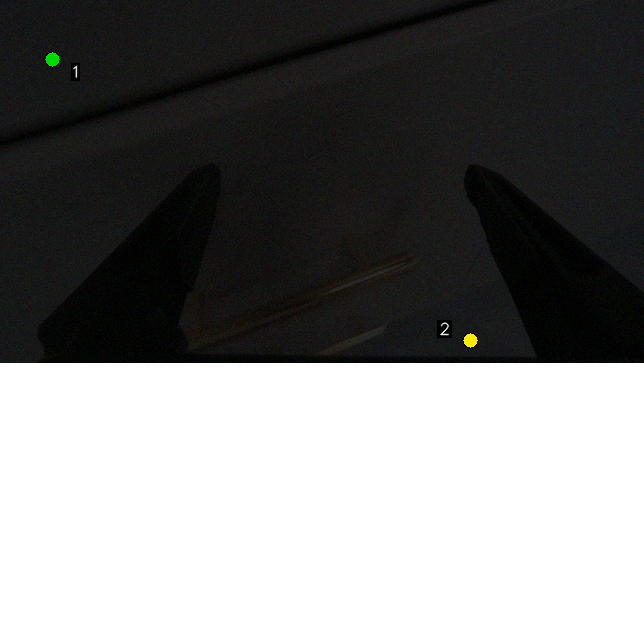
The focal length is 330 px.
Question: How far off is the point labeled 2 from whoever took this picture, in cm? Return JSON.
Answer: {"result_cm": 56.3}

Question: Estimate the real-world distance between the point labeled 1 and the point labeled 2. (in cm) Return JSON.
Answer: {"result_cm": 65.5}

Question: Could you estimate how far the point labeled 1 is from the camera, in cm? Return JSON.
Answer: {"result_cm": 12.0}

